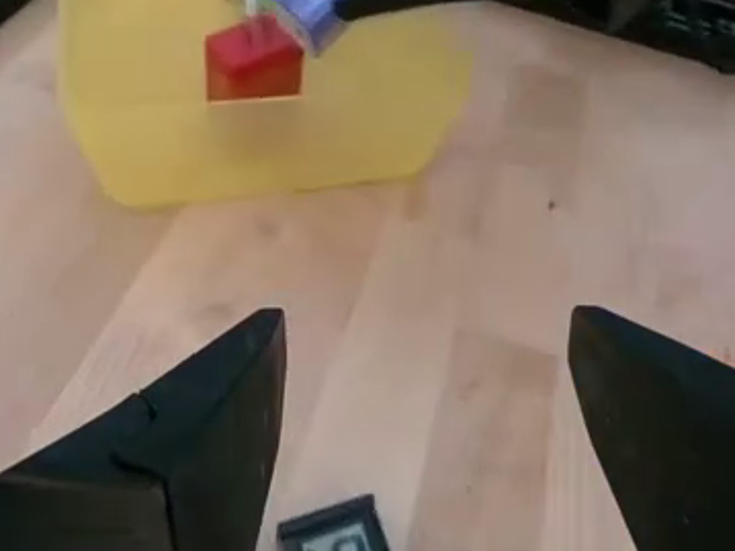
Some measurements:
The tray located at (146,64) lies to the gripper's left.
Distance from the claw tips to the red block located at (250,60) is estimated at 223 mm.
